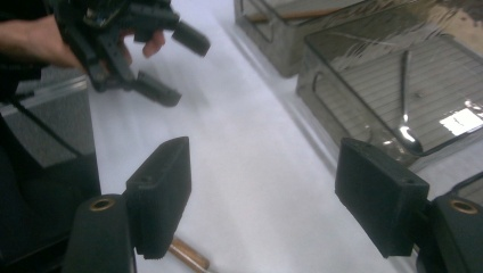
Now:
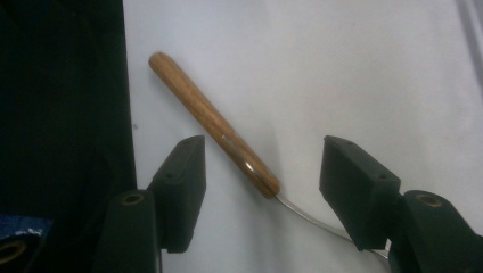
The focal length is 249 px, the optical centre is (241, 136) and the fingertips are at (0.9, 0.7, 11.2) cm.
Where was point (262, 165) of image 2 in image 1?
[196, 254]
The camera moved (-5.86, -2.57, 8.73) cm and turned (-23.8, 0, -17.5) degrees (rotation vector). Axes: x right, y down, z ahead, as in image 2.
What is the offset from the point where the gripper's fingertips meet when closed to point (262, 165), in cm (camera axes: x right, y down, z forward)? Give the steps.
In image 1: (196, 254)
Lens distortion: small
With the camera's turn undone = (196, 254) rotated by (23.8, 0, 17.5) degrees = (184, 127)
Parallax in x = 184 - 262 = -78 px
Pixels from centre = 184 - 241 = -57 px
Depth = (focal length * move right - pixels from centre * move ahead) / parallax = (249 * (-5.86) - (-57) * 8.73) / (-78) = (-1459.14 - (-497.61)) / (-78) = -961.53 / (-78) = 12.3 cm
Right of the camera = (x - centre x) * depth / focal length = (262 - 241) * 12.3 / 249 = 1.0 cm
Down from the camera = (y - centre y) * depth / focal length = (165 - 136) * 12.3 / 249 = 1.4 cm
From the fingertips = (right, down, depth) - fingertips = (1.0, 1.4, 12.3) - (0.9, 0.7, 11.2) = (0.1, 0.7, 1.1) cm
Between the fingers? maybe
